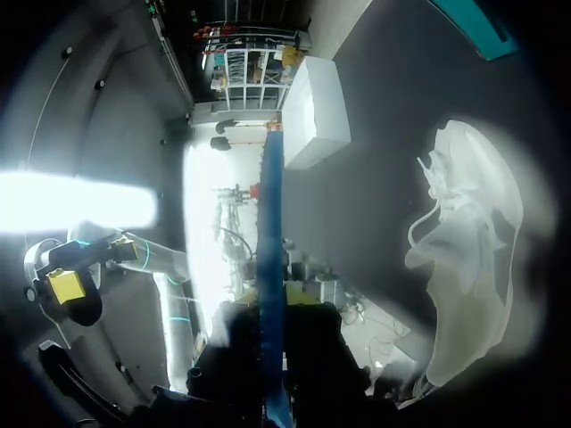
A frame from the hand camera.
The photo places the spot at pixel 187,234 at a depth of 4.51 meters.
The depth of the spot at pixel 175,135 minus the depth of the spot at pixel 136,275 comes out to 1.75 meters.
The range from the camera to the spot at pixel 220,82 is 3.22 meters.
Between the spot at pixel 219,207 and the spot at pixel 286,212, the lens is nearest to the spot at pixel 286,212.
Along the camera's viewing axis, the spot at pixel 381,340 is 1.21 meters out.
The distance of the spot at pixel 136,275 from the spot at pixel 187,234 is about 1.94 meters.
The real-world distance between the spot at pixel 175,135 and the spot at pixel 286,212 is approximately 4.99 meters.
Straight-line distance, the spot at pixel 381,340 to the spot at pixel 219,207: 1.92 meters.
